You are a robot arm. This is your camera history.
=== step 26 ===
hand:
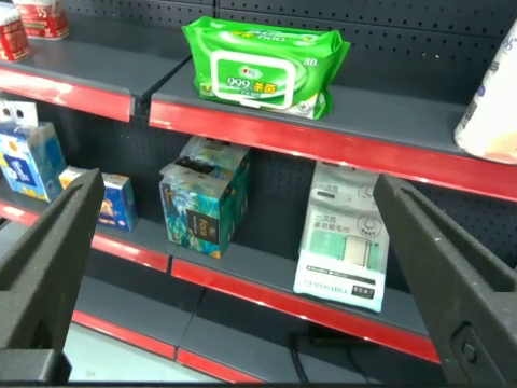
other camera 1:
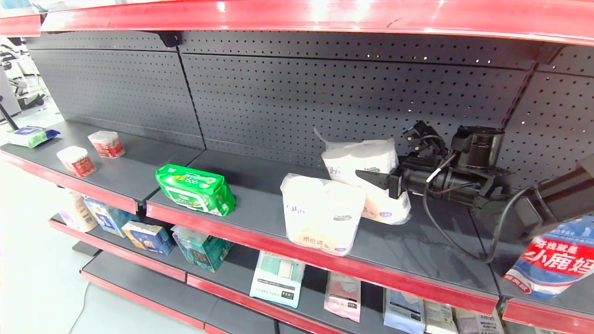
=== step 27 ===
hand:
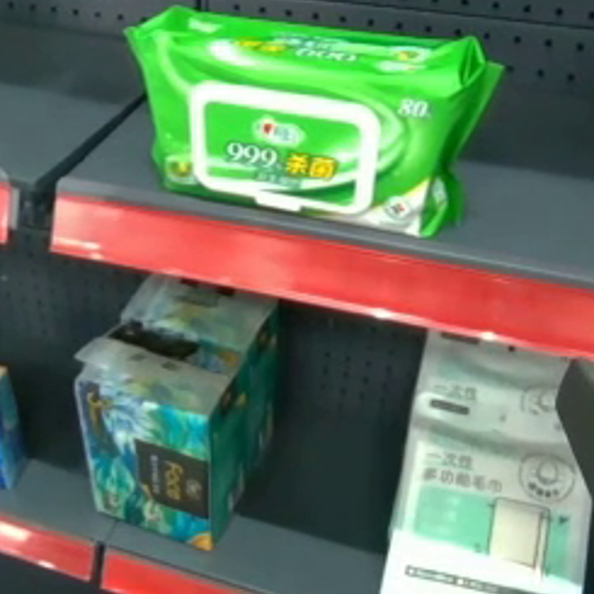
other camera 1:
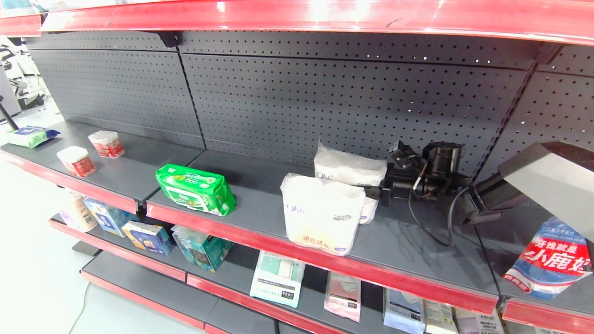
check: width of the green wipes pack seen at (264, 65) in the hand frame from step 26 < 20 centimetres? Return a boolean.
true

